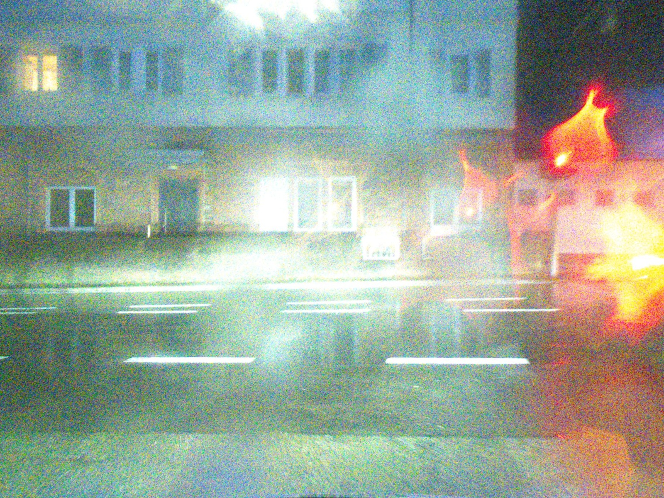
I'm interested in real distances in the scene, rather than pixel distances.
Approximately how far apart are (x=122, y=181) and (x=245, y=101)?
428 cm

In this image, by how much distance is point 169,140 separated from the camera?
19.6 meters

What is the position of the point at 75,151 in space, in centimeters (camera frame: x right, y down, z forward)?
(-756, -274, 1956)

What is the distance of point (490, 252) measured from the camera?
16.8 m

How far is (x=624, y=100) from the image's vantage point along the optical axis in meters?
29.6

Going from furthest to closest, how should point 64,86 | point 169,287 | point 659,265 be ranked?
point 64,86 → point 169,287 → point 659,265

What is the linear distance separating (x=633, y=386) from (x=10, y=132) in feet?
61.2

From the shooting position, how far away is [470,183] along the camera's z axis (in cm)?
1975

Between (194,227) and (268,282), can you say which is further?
(194,227)

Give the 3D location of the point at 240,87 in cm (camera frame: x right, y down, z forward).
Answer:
(-264, -440, 1915)

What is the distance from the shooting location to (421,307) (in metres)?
16.8

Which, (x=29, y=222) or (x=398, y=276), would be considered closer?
(x=398, y=276)

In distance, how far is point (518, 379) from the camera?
251 inches

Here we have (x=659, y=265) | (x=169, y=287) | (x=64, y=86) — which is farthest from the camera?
(x=64, y=86)

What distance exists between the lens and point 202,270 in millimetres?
16741

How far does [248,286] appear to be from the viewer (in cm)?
1585

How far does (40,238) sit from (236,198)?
5407mm

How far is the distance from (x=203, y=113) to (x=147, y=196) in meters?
2.85

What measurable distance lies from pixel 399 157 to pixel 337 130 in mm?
1931

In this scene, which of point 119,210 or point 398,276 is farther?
point 119,210

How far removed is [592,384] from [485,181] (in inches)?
544

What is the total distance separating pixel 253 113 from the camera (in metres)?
19.2

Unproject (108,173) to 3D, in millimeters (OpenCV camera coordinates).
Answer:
(-6582, -2109, 19579)
